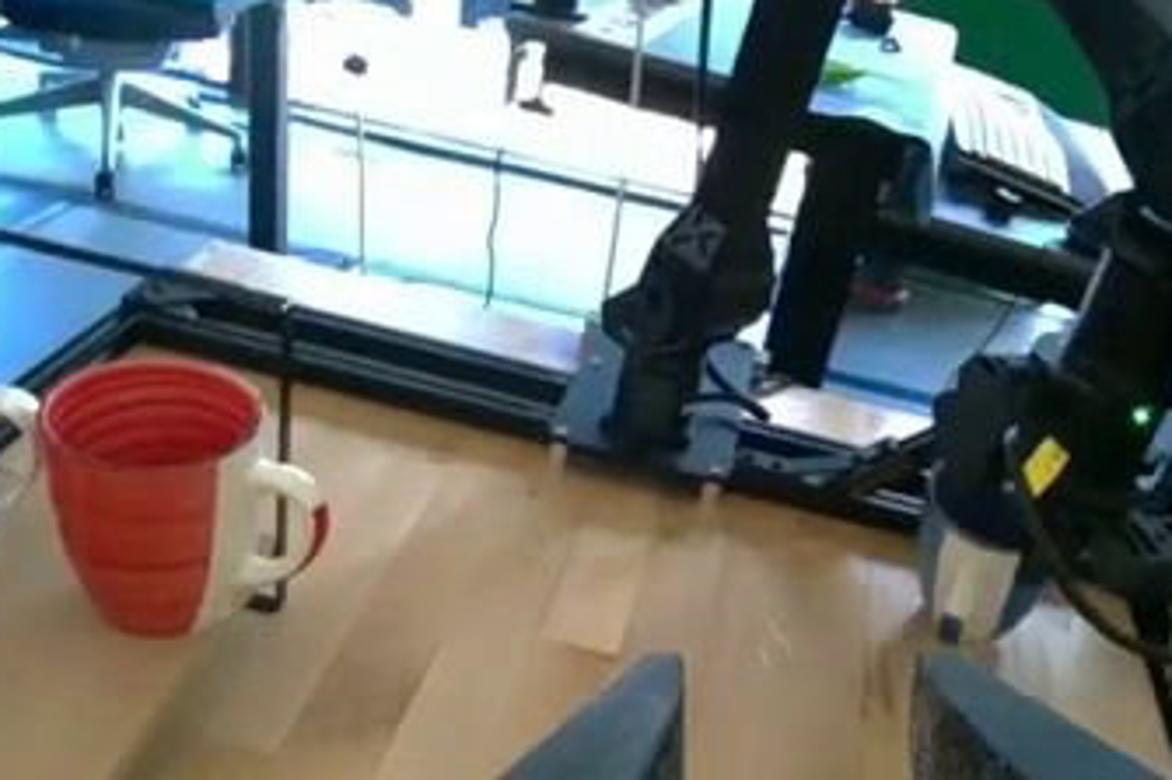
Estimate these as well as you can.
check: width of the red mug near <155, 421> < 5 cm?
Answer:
no
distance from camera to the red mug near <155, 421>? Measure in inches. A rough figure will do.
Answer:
20
